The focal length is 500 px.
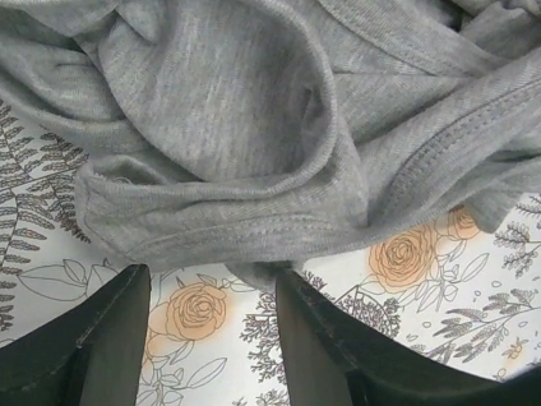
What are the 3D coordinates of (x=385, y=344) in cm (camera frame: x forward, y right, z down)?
(9.2, 2.1, 2.5)

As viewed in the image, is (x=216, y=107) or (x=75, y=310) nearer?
(x=75, y=310)

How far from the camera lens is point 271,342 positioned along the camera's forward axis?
22.8cm

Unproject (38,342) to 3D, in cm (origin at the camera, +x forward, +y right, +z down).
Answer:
(8.4, -4.1, 2.5)

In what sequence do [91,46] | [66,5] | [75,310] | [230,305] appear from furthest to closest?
1. [230,305]
2. [91,46]
3. [66,5]
4. [75,310]

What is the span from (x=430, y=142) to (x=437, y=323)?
5.56 inches

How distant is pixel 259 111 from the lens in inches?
5.91

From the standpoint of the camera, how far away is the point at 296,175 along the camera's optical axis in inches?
5.66

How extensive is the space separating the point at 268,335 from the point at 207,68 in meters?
0.130

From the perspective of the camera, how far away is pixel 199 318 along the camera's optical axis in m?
0.210

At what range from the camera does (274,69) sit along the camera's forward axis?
142 millimetres

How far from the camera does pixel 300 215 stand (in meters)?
0.154

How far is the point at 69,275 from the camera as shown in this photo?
0.183m

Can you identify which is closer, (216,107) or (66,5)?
(66,5)

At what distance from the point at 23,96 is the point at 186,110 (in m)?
0.052

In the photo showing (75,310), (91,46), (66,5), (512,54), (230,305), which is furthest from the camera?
(230,305)

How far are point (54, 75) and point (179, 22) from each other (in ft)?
0.157

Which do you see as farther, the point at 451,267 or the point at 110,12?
the point at 451,267

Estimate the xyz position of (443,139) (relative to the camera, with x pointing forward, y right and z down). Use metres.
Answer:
(0.159, 0.052, -0.019)

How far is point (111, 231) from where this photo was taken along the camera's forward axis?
154 millimetres

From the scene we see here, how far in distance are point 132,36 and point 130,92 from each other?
0.054 feet

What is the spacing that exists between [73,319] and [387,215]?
0.350ft

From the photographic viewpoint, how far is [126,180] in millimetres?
153
